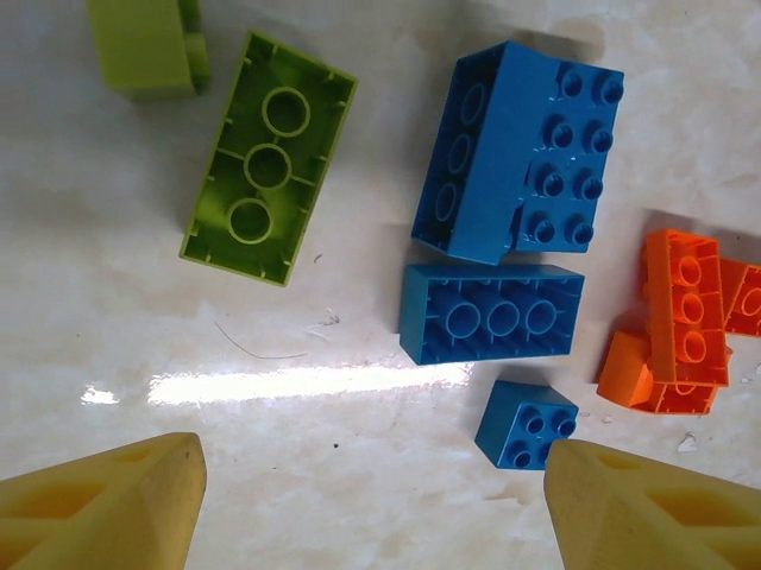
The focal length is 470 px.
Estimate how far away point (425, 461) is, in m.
0.204
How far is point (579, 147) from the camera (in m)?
0.160
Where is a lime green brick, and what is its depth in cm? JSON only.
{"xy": [149, 40], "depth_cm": 10.6}
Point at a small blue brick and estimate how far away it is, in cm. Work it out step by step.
Location: (514, 181)
Endpoints: (493, 264), (548, 57)
Span in pixels = sqrt((548 - 493)^2 + (264 - 57)^2) = 214 px
Physical span: about 6.3 cm
Depth = focal length * physical span / span in pixels = 470 * 6.3 / 214 = 13.8 cm
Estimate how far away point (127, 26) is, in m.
0.105
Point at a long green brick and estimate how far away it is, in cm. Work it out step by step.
Location: (289, 103)
Endpoints: (236, 271), (304, 54)
Span in pixels = sqrt((304 - 236)^2 + (271 - 54)^2) = 227 px
Physical span: about 6.3 cm
Depth = focal length * physical span / span in pixels = 470 * 6.3 / 227 = 13.0 cm
